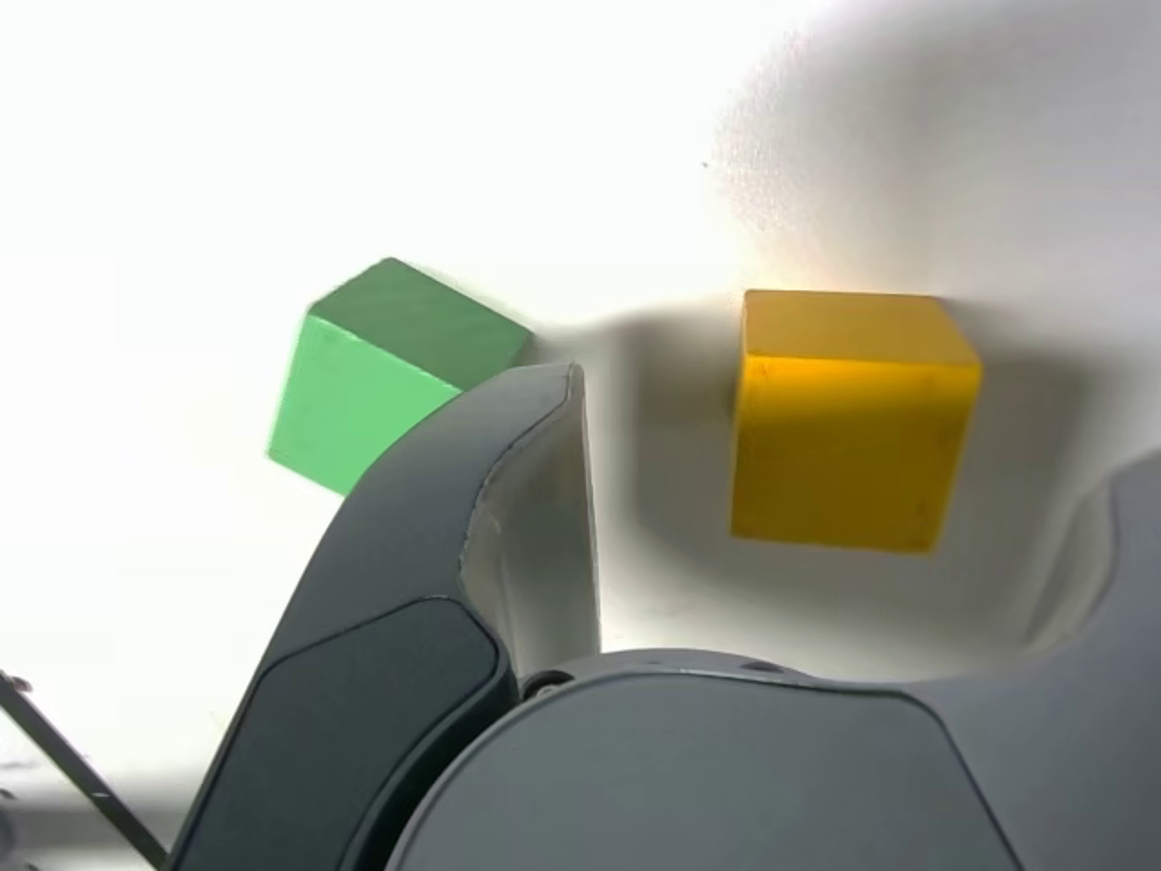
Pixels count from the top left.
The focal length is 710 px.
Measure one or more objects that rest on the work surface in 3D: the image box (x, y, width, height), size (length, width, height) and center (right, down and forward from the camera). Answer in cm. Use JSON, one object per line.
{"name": "yellow cube", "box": [731, 290, 250, 262], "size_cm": [3.9, 3.9, 4.2], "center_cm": [5.2, -0.6, 14.7]}
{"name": "green cube", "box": [268, 259, 262, 236], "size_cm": [3.9, 3.9, 4.1], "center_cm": [-4.0, -1.2, 16.5]}

